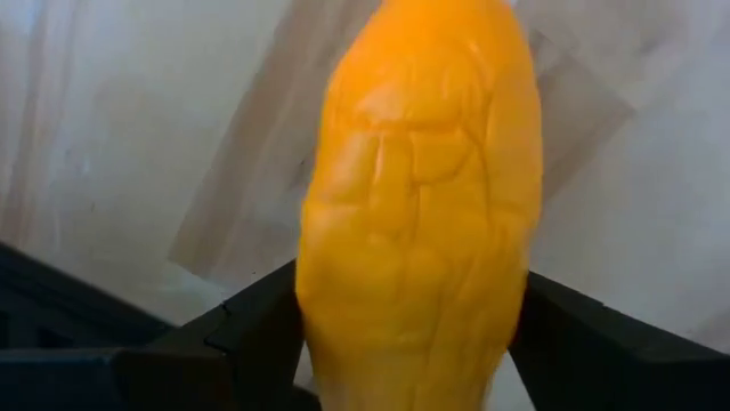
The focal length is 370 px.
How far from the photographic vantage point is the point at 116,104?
0.353 feet

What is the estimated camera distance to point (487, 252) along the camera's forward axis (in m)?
0.069

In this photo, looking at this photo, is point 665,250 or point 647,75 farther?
point 665,250

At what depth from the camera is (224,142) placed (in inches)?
4.39

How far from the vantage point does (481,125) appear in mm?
66

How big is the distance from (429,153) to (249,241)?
0.277 feet

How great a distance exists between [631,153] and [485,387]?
81 millimetres

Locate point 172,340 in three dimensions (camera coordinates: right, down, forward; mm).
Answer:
(-32, 21, 60)

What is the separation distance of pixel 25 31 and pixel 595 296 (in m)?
0.196

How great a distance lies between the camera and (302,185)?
0.385 ft

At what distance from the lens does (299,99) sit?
105mm

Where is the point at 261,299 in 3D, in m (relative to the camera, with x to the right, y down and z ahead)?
(-0.022, 0.019, 0.077)

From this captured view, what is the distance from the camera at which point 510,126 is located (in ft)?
0.223

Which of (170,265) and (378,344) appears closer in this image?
(378,344)

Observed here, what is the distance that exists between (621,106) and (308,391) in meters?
0.148

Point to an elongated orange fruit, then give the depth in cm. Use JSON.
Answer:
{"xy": [416, 217], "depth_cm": 6.7}

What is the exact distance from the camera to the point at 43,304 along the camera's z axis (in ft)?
0.409

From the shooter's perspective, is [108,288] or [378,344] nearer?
[378,344]
